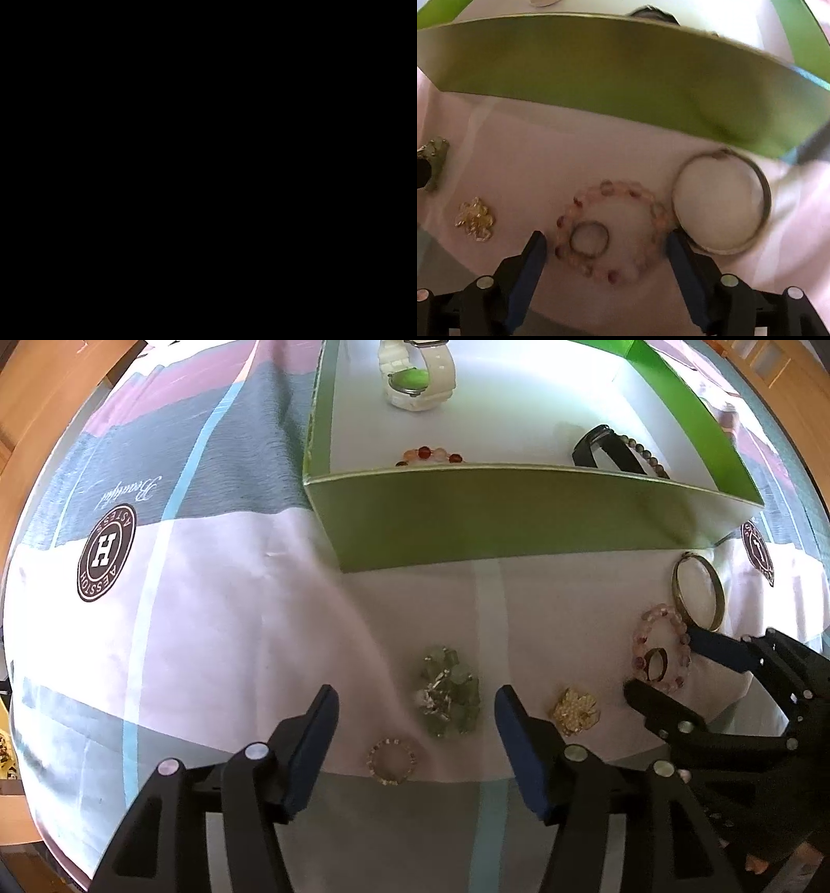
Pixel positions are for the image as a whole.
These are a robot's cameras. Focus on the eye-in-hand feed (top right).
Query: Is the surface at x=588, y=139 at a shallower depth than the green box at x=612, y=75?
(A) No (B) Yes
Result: (A)
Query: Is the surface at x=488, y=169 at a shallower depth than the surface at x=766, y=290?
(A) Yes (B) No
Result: (B)
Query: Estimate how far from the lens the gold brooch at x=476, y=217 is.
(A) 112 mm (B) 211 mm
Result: (A)
